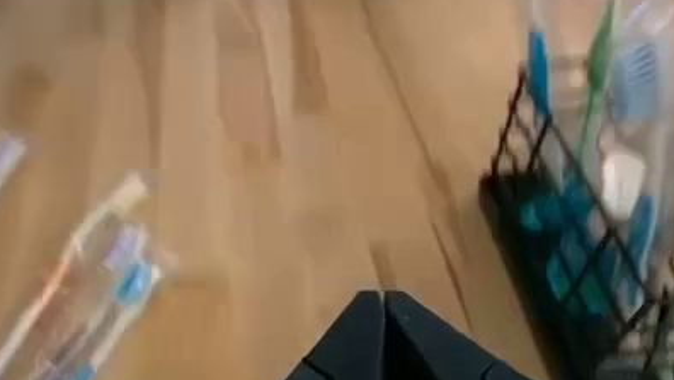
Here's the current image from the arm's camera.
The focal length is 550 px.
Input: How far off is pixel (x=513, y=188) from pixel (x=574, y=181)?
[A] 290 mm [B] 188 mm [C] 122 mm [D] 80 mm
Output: D
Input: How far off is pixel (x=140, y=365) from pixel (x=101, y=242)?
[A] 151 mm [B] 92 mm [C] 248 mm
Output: B
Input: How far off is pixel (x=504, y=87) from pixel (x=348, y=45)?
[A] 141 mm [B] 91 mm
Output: A
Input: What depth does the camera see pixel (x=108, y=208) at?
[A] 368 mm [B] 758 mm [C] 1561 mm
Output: A
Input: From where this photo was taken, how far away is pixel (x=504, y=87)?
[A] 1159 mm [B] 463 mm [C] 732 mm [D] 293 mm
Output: B
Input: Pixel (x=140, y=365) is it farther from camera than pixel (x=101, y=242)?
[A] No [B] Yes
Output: A
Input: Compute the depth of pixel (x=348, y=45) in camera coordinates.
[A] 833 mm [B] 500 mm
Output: B
